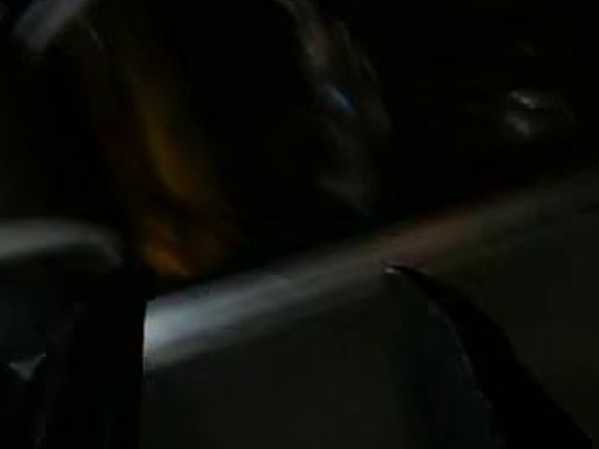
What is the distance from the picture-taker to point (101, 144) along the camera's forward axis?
403 millimetres

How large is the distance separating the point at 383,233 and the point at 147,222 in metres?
0.145

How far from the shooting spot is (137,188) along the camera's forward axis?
0.416 m

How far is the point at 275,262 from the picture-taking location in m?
0.428

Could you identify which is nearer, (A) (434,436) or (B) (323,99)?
(A) (434,436)

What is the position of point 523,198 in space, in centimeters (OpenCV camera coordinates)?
(12.9, -1.6, 42.2)

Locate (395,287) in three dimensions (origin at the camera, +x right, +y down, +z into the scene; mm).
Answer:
(14, 9, 110)

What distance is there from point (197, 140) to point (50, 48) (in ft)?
0.355

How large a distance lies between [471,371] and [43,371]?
0.164 ft

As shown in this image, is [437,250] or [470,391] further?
[437,250]

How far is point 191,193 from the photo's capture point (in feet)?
1.428

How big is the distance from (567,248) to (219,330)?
0.205m

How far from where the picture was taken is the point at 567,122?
44.3 centimetres

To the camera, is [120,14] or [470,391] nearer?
[470,391]

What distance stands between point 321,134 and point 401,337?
34.7cm

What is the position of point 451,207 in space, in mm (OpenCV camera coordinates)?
(89, -11, 427)

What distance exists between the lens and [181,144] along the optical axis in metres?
0.429

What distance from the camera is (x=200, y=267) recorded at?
1.421ft

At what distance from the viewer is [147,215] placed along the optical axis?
42.3 cm

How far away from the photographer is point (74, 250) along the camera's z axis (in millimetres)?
425

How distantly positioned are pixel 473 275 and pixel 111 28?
253mm
